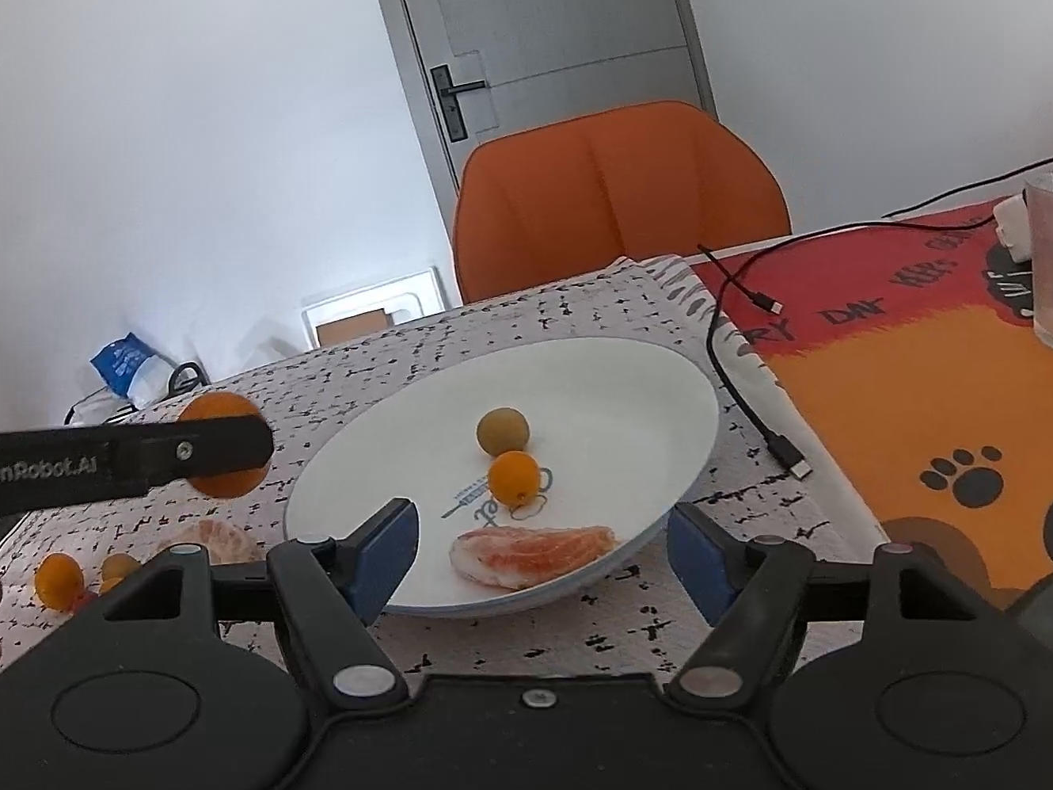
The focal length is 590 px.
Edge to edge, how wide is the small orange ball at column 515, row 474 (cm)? It's about 2.4 cm across.
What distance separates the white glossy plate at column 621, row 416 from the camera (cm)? Roughly 29.8 cm.
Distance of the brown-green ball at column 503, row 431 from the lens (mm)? Close to 302 mm.
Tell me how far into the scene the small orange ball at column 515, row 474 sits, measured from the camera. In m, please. It's 0.261 m away.
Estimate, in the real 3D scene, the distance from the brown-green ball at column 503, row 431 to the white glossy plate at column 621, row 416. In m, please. About 0.061 m.
